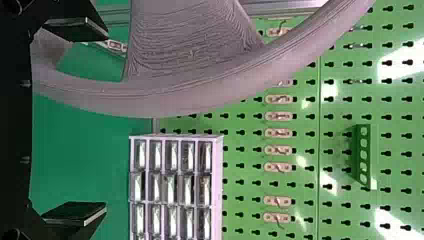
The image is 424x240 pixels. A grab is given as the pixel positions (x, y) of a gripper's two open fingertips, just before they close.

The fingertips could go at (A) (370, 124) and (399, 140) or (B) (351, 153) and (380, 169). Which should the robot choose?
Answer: B

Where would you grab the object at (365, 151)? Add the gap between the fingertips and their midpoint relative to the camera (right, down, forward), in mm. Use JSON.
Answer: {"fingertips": [[352, 157], [379, 151]], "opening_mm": 68, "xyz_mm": [401, 86, 562]}

